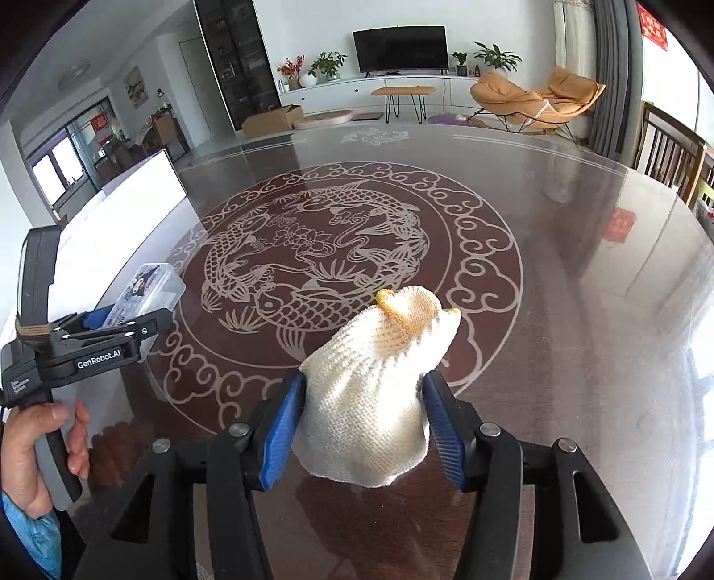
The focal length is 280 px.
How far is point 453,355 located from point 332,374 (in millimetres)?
61

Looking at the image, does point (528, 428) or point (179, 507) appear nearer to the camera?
point (179, 507)

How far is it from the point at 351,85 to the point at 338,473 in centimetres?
289.8

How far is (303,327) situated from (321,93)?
294.8cm

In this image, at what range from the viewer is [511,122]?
3.825 feet

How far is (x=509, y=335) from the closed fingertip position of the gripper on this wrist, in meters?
0.08

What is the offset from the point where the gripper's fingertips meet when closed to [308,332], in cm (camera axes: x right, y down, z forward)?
(-3.1, -2.2, 2.3)

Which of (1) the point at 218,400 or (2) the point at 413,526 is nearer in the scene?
(2) the point at 413,526

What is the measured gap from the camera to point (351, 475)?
0.310 ft

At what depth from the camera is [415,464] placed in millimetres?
95

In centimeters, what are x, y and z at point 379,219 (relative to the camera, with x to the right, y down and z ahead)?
(1.4, -6.8, 20.8)

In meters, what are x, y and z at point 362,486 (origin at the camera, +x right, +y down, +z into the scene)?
(0.000, 0.077, 0.099)

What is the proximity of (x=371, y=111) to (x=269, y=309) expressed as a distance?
2767mm

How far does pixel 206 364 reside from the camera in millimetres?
148

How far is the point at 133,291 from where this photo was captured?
0.598ft

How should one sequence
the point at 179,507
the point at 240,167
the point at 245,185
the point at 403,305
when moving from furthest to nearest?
the point at 240,167
the point at 245,185
the point at 403,305
the point at 179,507

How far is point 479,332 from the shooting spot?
0.446 ft

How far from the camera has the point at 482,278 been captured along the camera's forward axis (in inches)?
6.20

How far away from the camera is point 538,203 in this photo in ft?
0.66

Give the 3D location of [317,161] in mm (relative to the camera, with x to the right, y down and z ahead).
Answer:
(-55, -182, 310)

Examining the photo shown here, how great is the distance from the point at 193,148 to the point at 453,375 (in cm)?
476.6

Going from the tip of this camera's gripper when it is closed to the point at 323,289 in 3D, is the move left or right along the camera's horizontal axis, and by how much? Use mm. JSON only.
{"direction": "left", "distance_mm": 25}

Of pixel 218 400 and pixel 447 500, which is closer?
pixel 447 500

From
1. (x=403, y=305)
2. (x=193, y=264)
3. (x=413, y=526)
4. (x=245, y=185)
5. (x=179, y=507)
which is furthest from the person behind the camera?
(x=245, y=185)

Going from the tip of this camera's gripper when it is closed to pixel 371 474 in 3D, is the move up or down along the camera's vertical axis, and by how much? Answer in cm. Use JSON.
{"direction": "down", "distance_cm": 2.8}

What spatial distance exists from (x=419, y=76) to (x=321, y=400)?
8.926ft

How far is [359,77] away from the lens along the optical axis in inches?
79.35
